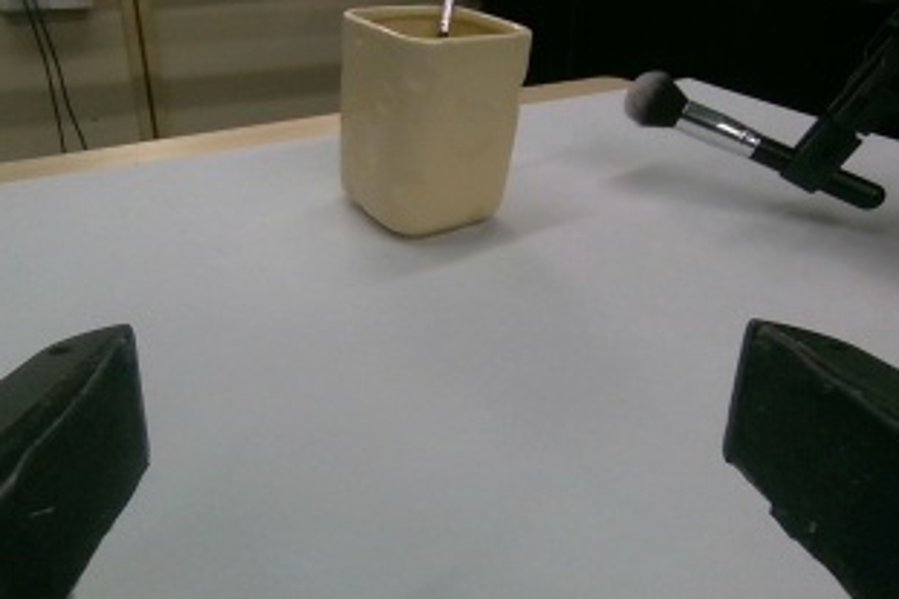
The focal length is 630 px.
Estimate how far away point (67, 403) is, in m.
0.073
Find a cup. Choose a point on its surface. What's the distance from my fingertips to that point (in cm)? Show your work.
Where the fingertips would meet: at (427, 348), depth ≈ 11.4 cm
Cup: at (432, 114), depth ≈ 31.1 cm
Ahead = object depth - fingertip depth = 31.1 - 11.4 = 19.7 cm
Right of the fingertips ≈ 1.9 cm
Down from the fingertips ≈ -10.3 cm
Distance = √(ahead² + right² + down²) = √(19.7² + 1.9² + (-10.3)²) = 22.3 cm
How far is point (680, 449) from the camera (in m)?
0.234
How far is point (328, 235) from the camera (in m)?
0.358
